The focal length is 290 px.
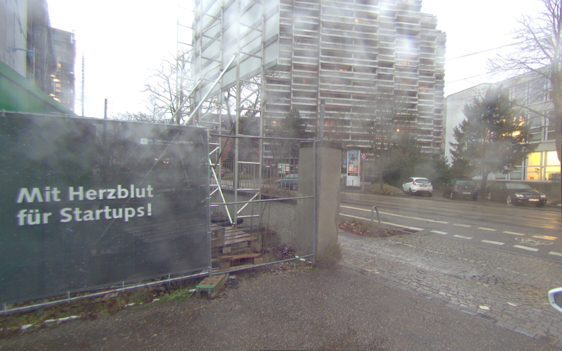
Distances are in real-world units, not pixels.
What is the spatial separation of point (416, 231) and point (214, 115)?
21.9 ft

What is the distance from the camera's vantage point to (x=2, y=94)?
3855mm

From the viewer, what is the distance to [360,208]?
13.1 metres

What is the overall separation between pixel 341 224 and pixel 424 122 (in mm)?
72167

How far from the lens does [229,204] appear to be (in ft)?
24.3

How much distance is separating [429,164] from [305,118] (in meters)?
36.0

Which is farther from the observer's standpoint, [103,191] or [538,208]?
[538,208]

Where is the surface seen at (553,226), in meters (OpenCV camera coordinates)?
(8.71, 1.53, 9.30)

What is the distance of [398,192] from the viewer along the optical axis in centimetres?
2315

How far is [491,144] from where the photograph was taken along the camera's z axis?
22.9 meters

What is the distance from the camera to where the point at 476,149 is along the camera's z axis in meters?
23.3

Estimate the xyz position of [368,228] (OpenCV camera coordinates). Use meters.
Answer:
(2.37, 1.36, 8.02)

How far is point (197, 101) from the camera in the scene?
6879 mm

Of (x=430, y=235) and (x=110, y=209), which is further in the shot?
(x=430, y=235)

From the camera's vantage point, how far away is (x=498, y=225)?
9.49m

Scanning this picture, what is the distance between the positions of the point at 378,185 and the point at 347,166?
5.09m

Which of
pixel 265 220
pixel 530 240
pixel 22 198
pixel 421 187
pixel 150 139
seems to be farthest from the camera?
pixel 150 139

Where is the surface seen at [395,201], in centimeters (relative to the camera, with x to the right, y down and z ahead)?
(629, 128, 1611)

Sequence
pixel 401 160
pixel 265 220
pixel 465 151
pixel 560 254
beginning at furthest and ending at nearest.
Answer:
1. pixel 401 160
2. pixel 465 151
3. pixel 560 254
4. pixel 265 220

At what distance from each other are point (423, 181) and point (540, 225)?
13.8 m

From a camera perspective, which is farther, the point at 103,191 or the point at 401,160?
the point at 401,160

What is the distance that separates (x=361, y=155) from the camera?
2657 cm

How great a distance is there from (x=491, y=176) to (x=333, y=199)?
2681 cm
